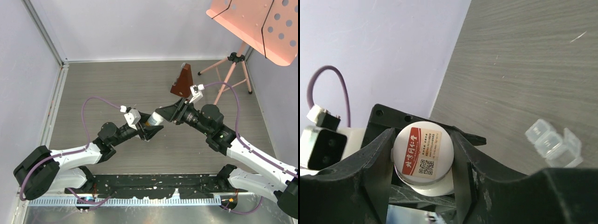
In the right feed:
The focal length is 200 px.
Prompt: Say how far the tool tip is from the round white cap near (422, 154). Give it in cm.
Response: It's 2.5 cm.

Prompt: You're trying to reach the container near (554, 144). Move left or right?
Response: Right, judging by the image.

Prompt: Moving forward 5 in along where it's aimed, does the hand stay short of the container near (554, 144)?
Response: No

